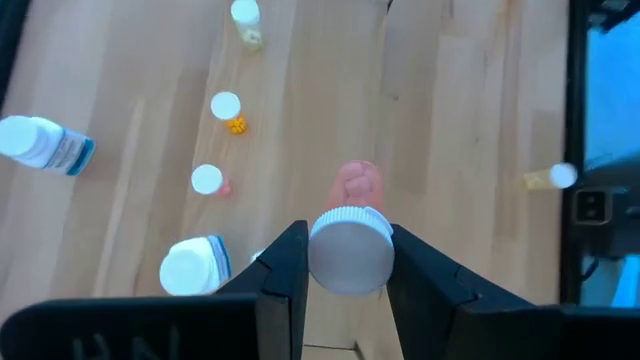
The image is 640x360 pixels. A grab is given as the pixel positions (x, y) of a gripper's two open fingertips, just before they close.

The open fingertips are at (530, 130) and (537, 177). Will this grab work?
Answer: No

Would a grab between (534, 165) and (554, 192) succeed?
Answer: Yes

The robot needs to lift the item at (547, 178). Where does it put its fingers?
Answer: [[540, 160], [550, 197]]

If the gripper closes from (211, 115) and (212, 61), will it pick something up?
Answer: No

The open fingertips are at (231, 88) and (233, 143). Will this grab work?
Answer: Yes

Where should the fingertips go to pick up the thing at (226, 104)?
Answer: [[210, 127], [252, 105]]

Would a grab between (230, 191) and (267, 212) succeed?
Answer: No

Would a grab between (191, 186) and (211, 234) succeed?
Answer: No

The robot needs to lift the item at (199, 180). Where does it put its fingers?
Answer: [[203, 205], [226, 162]]

